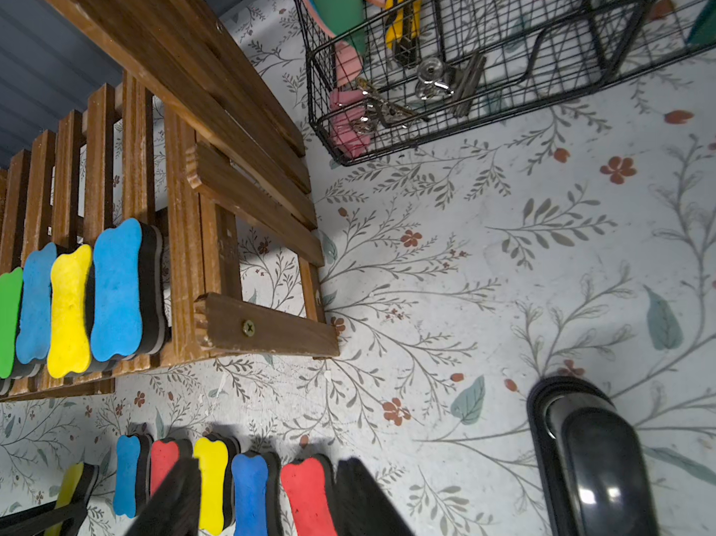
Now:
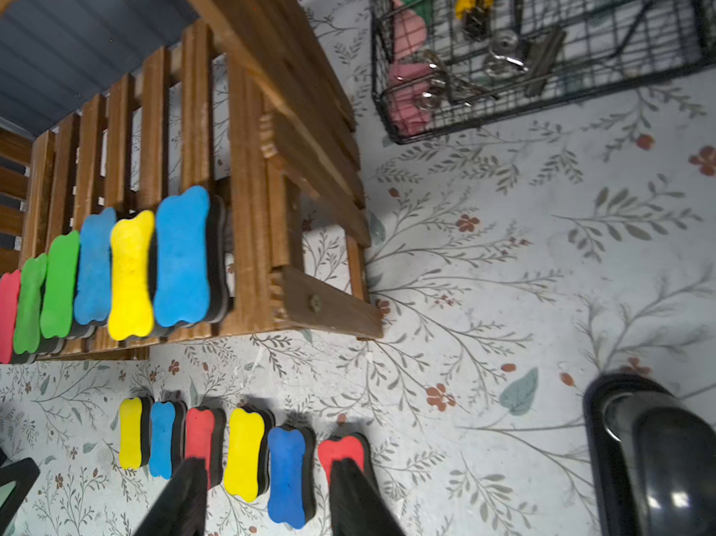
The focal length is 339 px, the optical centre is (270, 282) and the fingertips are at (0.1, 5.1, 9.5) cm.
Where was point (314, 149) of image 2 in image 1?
[252, 176]
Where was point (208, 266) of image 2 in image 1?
[141, 298]
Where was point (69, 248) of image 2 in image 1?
[12, 285]
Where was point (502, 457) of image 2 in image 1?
[457, 468]
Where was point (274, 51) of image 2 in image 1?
[200, 86]
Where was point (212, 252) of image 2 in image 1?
[148, 283]
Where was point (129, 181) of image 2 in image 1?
[75, 215]
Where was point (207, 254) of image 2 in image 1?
[141, 285]
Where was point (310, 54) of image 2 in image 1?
[246, 86]
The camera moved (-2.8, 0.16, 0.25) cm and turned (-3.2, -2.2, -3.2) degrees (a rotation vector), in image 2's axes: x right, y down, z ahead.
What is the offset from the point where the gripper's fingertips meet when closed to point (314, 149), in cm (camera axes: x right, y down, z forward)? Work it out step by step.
In image 1: (252, 176)
Lens distortion: small
With the camera's turn undone = (252, 176) rotated by (3.2, 2.2, 3.2) degrees = (271, 154)
Shift in x = 271 - 314 = -43 px
Pixels from centre = 271 - 270 = 1 px
Depth = (focal length · move right - pixels from centre · move ahead) / shift = (339 · (-2.8) - 1 · 0.25) / (-43) = (-949.2 - 0.25) / (-43) = -949.45 / (-43) = 22.1 cm
Right of the camera ≈ 2.9 cm
Down from the camera ≈ -8.1 cm
From the fingertips = (right, down, depth) - fingertips = (2.9, -8.1, 22.1) - (0.1, 5.1, 9.5) = (2.8, -13.2, 12.6) cm
If I closed now, would that point be between the fingertips? no
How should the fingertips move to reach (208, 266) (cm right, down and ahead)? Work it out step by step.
In image 1: (141, 298)
Lens distortion: small
With the camera's turn undone = (141, 298) rotated by (3.2, 2.2, 3.2) degrees = (156, 272)
Shift in x = 156 - 208 = -52 px
Pixels from centre = 156 - 270 = -114 px
Depth = (focal length · move right - pixels from centre · move ahead) / shift = (339 · (-2.8) - (-114) · 0.25) / (-52) = (-949.2 - (-28.5)) / (-52) = -920.7 / (-52) = 17.7 cm
Right of the camera = (x - centre x) · depth / focal length = (208 - 270) · 17.7 / 339 = -3.2 cm
Down from the camera = (y - centre y) · depth / focal length = (266 - 282) · 17.7 / 339 = -0.8 cm
From the fingertips = (right, down, depth) - fingertips = (-3.2, -0.8, 17.7) - (0.1, 5.1, 9.5) = (-3.3, -5.9, 8.2) cm
If I closed now, would that point be between the fingertips? no
